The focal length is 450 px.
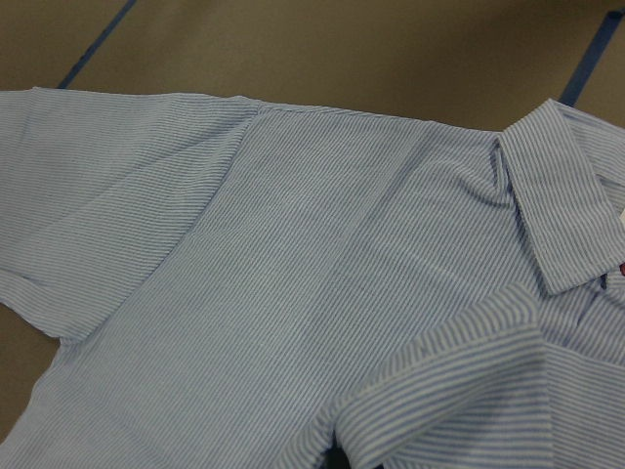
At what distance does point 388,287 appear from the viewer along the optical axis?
27.6 centimetres

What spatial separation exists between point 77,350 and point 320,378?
174 millimetres

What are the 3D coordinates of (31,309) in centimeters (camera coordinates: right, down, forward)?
(-20.8, 5.6, 33.3)

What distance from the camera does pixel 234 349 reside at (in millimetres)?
284

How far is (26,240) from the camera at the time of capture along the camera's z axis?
1.180 ft

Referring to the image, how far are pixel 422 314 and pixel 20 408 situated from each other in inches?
10.95

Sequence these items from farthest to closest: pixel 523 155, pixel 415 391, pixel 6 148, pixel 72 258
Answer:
pixel 6 148, pixel 72 258, pixel 523 155, pixel 415 391

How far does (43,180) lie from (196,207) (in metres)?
0.152

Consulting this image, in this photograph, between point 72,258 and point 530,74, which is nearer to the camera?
point 530,74

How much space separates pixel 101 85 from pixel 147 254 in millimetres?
181

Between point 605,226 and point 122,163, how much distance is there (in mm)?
341

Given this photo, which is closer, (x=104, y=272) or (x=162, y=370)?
(x=162, y=370)

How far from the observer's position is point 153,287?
0.314m

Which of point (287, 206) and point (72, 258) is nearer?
point (287, 206)

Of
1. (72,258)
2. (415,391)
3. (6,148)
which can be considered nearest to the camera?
(415,391)

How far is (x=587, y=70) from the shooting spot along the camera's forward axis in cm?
29.9

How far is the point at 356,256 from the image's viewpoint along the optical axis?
0.939 feet

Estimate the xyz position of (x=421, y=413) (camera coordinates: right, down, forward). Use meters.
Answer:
(0.037, 0.062, 0.155)

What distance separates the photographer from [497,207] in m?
0.277

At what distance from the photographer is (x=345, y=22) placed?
364 mm

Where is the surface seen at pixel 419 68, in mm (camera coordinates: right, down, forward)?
(77, -120, 331)

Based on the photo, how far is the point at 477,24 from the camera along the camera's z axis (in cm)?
33.2

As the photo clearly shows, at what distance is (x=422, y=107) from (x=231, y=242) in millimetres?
163
